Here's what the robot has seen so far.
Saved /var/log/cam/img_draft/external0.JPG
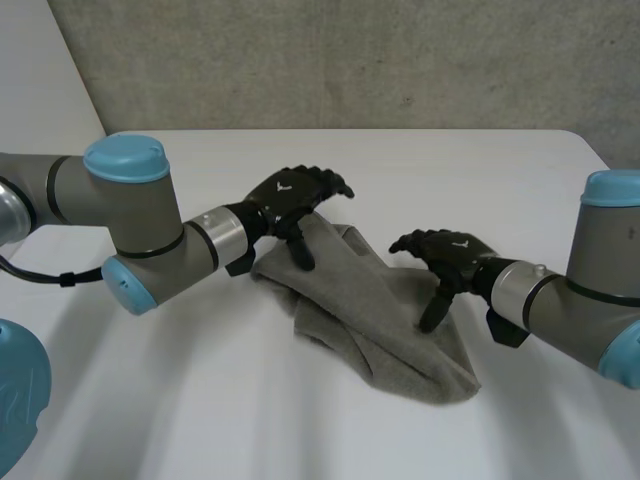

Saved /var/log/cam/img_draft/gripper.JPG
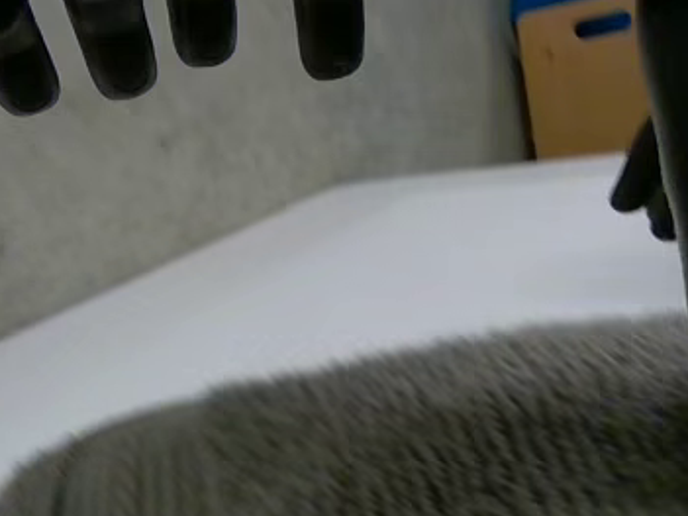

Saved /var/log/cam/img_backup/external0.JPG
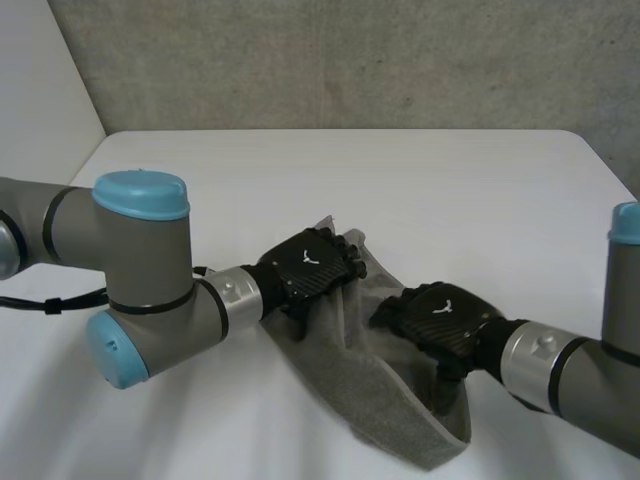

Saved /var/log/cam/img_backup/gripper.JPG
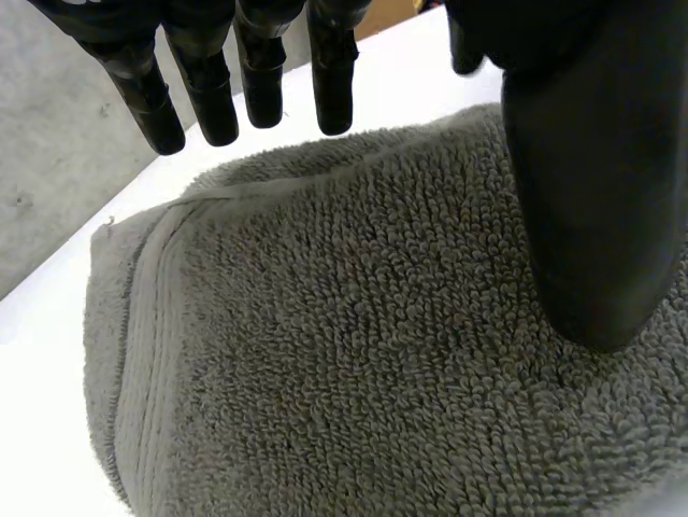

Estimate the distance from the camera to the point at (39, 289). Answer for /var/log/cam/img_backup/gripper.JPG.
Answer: 49.6 cm.
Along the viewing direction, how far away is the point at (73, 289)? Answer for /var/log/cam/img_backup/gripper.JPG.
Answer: 44.6 cm.
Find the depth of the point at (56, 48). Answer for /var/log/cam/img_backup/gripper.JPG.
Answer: 62.7 cm.
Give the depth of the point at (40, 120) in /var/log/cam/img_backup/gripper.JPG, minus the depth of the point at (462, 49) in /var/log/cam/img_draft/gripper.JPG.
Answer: -61.3 cm.
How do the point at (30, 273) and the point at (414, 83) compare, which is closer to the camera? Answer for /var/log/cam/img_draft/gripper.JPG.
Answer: The point at (30, 273).
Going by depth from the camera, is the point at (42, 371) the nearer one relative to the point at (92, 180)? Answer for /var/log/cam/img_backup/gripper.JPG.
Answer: Yes.
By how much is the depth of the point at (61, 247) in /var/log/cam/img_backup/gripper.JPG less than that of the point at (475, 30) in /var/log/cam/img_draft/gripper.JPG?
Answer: 65.7 cm.
